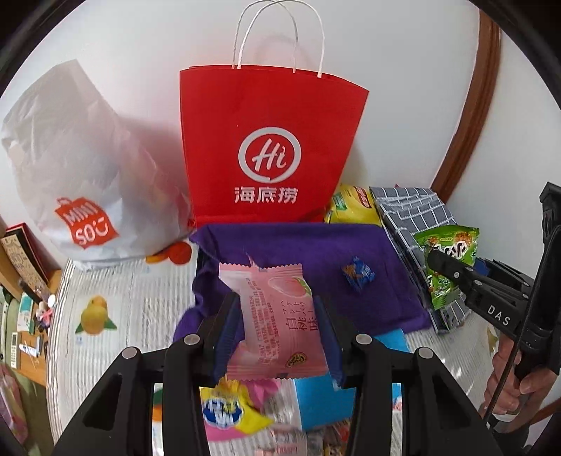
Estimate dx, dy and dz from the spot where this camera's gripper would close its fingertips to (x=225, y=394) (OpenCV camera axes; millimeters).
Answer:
(-48, 108, 34)

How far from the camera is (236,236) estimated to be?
13.66 inches

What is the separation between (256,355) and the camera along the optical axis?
97 mm

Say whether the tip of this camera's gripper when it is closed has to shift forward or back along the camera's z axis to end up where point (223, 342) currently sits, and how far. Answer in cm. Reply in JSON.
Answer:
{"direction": "back", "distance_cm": 5.2}

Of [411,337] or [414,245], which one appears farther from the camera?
[414,245]

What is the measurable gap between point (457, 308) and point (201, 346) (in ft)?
1.409

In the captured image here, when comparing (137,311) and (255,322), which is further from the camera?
(137,311)

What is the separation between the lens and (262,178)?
29.4 centimetres

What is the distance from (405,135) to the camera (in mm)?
412

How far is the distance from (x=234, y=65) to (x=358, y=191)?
354 mm

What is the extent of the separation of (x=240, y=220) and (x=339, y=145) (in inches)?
7.56

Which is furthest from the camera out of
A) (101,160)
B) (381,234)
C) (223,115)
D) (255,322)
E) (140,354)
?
(381,234)

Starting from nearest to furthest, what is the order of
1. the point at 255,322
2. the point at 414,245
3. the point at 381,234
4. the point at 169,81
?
the point at 255,322 < the point at 169,81 < the point at 414,245 < the point at 381,234

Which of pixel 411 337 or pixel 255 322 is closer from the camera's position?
pixel 255 322

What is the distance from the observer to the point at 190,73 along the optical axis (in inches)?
6.36

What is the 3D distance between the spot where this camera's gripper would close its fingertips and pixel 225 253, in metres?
0.225

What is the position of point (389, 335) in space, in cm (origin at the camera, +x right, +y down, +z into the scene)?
(13.8, 11.2, 22.2)

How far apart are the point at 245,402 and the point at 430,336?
319 millimetres

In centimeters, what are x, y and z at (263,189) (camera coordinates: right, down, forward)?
(-2.0, -7.9, 31.0)

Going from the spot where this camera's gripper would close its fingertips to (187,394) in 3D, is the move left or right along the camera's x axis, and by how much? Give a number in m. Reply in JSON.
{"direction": "left", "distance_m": 0.026}

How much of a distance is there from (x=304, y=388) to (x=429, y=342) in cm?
25.5

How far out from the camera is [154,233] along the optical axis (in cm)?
29.0

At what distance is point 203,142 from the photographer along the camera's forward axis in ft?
0.770

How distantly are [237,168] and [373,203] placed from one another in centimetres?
31.1

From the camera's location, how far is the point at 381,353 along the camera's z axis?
0.064 m

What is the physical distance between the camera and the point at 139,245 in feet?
0.915

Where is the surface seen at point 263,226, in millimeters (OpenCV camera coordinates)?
(-22, -28, 350)
